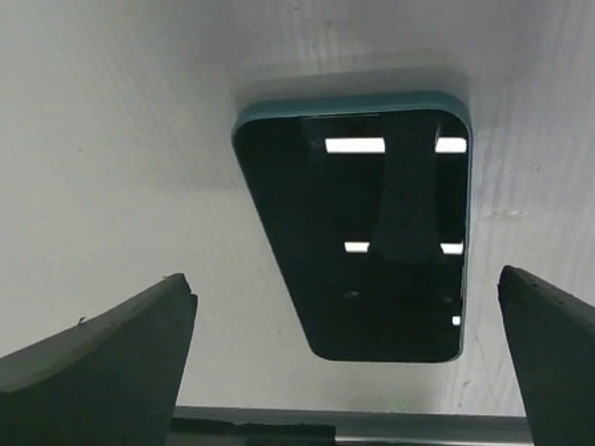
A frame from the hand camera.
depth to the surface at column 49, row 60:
0.16m
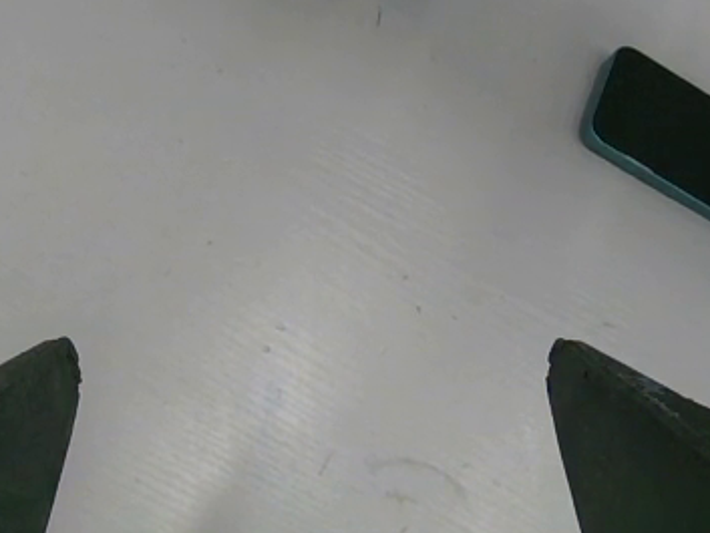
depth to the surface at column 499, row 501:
0.35m
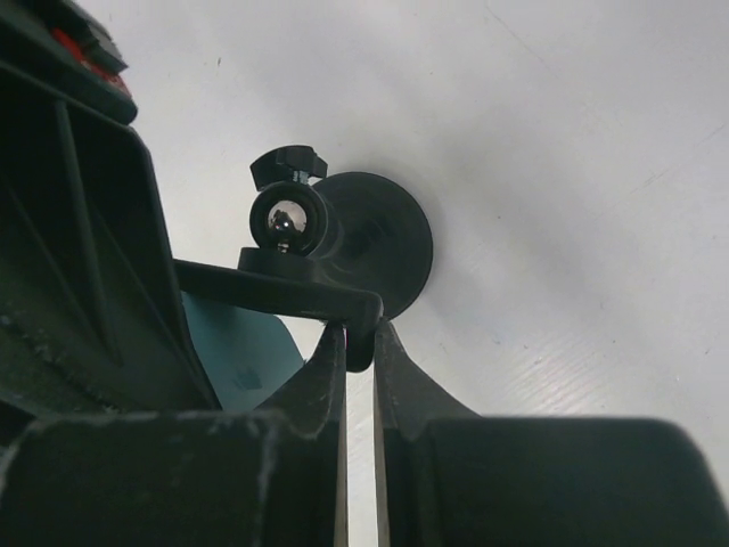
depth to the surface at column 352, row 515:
0.33m
